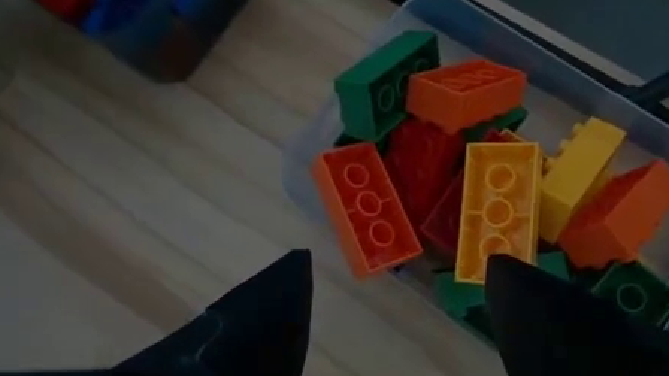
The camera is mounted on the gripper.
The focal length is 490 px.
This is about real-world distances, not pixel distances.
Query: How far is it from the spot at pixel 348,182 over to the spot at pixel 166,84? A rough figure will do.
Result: 18 cm
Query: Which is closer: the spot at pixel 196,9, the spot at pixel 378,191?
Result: the spot at pixel 378,191
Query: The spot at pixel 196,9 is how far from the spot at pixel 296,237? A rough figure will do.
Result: 16 cm
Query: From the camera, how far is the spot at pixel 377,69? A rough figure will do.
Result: 23 cm
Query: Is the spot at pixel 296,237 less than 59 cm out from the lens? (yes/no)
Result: yes
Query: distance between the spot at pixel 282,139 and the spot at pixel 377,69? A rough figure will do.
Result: 12 cm
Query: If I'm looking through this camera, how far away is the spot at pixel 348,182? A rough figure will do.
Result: 24 cm
